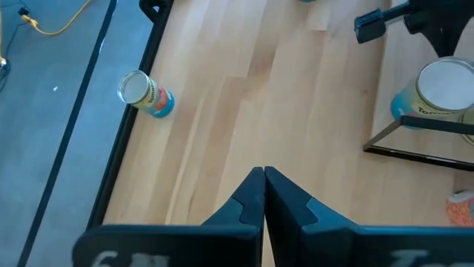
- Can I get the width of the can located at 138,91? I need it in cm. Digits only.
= 6.4
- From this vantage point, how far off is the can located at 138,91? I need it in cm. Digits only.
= 45.5
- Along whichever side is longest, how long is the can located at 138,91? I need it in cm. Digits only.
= 11.3
